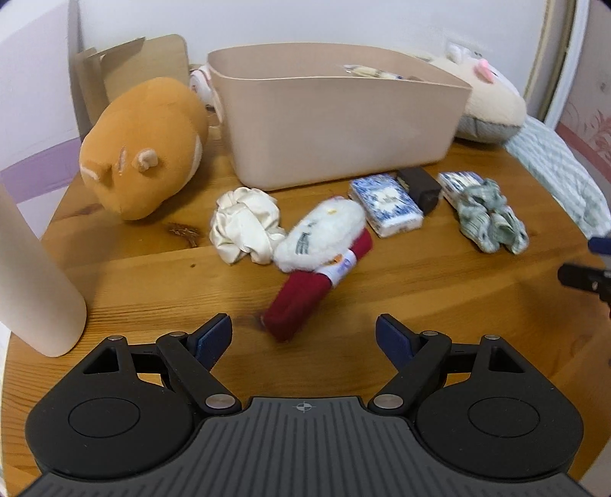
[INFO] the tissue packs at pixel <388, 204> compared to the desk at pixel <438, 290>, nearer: desk
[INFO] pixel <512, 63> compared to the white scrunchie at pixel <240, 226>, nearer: white scrunchie at pixel <240, 226>
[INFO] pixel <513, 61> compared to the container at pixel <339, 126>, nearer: container at pixel <339, 126>
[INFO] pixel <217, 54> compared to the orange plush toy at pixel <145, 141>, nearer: orange plush toy at pixel <145, 141>
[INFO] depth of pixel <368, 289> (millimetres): 211
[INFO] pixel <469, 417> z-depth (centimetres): 4.9
